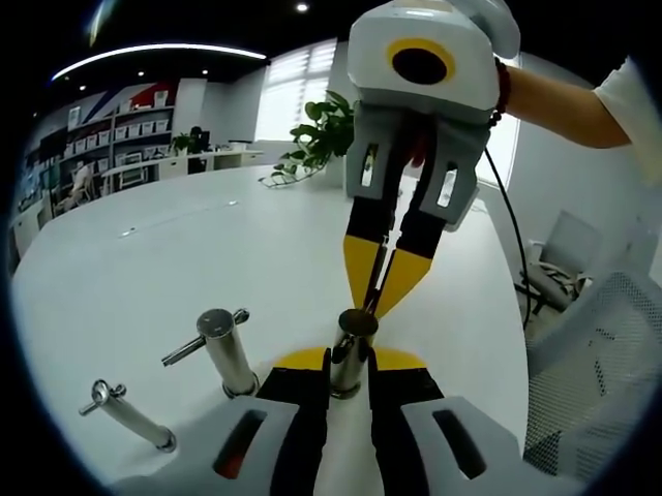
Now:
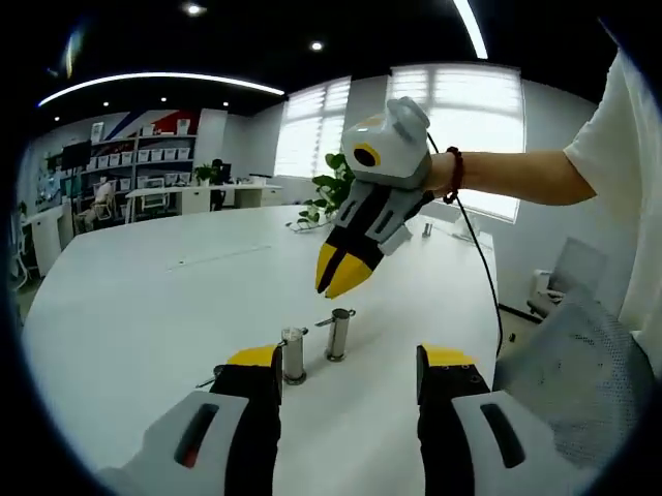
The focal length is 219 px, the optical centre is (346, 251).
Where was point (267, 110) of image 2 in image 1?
[248, 75]
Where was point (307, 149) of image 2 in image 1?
[289, 112]
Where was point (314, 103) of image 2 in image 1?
[298, 66]
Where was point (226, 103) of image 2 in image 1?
[205, 71]
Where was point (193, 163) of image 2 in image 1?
[171, 134]
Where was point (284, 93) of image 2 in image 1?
[266, 57]
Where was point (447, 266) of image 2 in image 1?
hidden
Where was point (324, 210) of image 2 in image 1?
[302, 162]
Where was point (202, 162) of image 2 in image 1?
[180, 132]
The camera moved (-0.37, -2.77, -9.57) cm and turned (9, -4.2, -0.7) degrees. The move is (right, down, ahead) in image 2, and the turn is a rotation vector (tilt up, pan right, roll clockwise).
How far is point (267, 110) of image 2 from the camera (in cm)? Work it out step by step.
Same point in image 1: (248, 75)
Lens distortion: too large to triangulate
Depth ≈ 400.1 cm
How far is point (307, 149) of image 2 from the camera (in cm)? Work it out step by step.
Same point in image 1: (289, 112)
Lens distortion: too large to triangulate
Depth ≈ 342.4 cm
